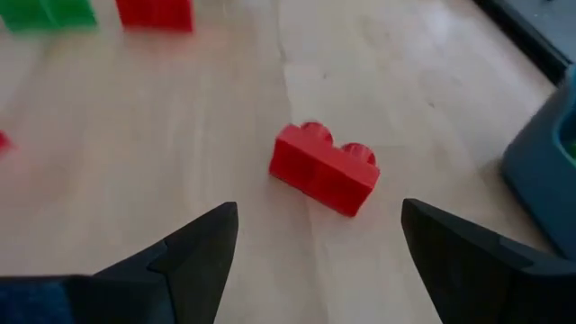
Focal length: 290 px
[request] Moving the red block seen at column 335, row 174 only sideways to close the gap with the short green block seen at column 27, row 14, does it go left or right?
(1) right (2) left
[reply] 2
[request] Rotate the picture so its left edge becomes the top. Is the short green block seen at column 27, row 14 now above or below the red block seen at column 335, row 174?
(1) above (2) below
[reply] 1
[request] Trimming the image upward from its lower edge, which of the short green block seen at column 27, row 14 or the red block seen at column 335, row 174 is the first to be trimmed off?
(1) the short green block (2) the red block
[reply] 2
